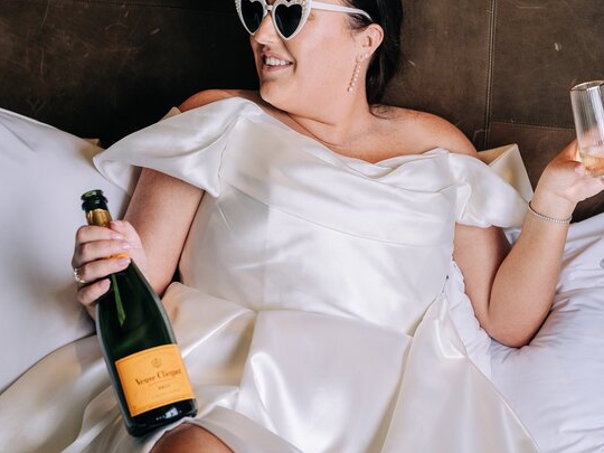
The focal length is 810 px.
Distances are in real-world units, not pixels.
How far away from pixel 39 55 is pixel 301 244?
108 cm

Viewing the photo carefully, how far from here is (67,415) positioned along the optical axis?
140cm

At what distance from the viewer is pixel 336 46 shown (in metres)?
1.70

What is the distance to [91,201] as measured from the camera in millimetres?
1264

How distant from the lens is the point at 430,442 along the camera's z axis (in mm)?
1411

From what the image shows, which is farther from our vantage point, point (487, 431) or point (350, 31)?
point (350, 31)

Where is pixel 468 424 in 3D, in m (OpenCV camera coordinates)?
(0.30, 0.35, 1.44)

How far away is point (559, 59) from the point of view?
72.5 inches

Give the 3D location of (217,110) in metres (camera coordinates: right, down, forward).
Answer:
(-0.17, -0.24, 1.65)

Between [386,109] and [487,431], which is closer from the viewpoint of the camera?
[487,431]

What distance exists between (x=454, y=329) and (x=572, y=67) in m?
0.69

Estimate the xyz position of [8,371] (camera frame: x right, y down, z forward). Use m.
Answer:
(-0.55, 0.27, 1.54)

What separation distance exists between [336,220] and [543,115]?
636 mm

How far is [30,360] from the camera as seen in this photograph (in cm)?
156

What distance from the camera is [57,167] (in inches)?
65.8

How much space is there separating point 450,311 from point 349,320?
297mm

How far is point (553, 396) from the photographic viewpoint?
63.6 inches

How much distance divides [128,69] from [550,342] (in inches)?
50.7

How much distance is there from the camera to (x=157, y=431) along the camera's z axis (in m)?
1.20

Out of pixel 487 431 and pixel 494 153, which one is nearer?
pixel 487 431

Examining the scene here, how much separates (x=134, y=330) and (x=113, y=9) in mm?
1092
